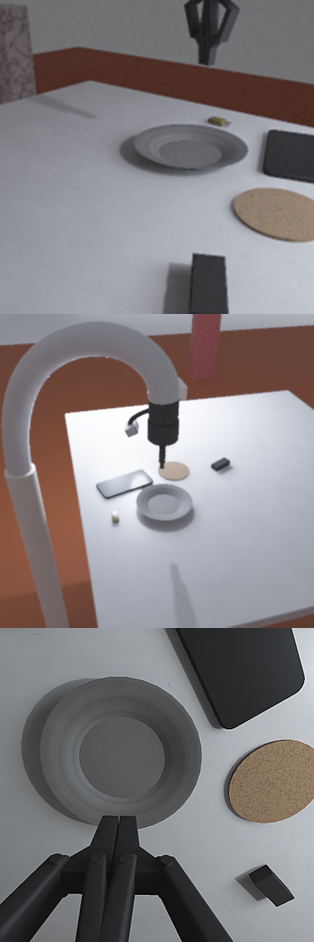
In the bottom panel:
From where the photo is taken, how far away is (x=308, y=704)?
0.723 ft

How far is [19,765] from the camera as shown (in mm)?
225

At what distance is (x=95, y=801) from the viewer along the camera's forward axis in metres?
0.239

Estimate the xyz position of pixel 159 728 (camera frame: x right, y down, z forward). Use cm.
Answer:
(0.2, -5.3, 21.2)

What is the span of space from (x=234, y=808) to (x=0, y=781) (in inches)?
10.29

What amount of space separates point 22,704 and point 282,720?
0.247m

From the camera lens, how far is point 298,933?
382 mm

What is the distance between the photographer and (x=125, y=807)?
0.246m

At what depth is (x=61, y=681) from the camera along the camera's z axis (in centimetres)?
19.4

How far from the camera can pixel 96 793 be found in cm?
23.9

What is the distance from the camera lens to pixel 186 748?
0.216m

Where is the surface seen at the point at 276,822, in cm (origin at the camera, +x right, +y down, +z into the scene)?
(14.2, 4.4, 27.9)

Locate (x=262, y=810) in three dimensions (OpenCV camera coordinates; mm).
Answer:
(120, 29, 265)

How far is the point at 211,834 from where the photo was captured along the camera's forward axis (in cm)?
28.1
